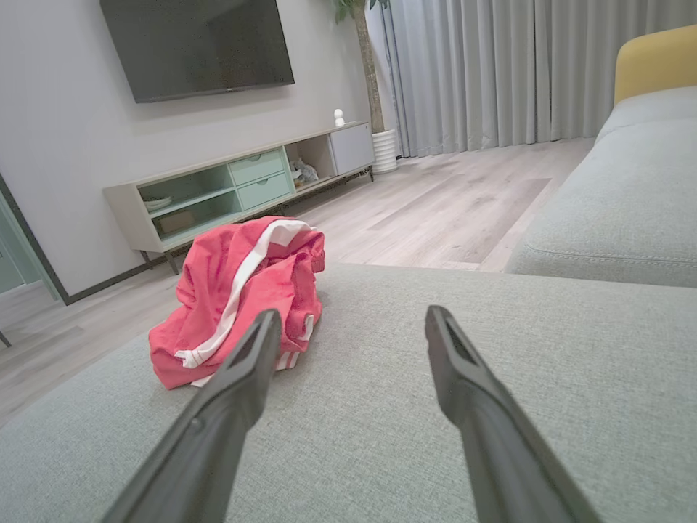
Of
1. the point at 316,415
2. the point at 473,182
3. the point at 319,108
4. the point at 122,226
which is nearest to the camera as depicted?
the point at 316,415

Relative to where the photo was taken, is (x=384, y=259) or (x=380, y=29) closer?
(x=384, y=259)

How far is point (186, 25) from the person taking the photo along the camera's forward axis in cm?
212.5

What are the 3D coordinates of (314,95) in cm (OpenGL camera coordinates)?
(-28.2, 135.5, -303.8)

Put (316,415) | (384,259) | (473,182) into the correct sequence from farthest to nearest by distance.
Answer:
1. (473,182)
2. (384,259)
3. (316,415)

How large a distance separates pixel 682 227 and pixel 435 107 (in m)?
3.559

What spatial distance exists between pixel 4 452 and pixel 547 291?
1.853 feet

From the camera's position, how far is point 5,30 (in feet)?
5.176

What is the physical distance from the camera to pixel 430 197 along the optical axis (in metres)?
2.277

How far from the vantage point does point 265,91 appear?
8.766 feet

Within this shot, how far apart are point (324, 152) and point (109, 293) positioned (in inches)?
68.05

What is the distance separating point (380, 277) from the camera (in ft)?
1.567

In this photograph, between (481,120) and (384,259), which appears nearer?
(384,259)

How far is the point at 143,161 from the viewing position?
2072 mm

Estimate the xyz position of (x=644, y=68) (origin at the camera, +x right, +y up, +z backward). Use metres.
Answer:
(1.726, 1.127, -2.099)

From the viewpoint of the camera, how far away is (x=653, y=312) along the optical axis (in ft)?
0.936

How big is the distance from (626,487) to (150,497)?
0.690ft

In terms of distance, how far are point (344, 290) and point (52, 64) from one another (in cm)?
214.5

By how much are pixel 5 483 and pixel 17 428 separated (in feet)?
0.302

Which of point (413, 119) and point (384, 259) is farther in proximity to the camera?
point (413, 119)

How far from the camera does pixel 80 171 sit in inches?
72.42

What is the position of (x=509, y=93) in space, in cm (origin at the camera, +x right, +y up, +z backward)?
(142.1, 148.1, -325.0)

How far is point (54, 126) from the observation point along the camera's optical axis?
174.8 cm
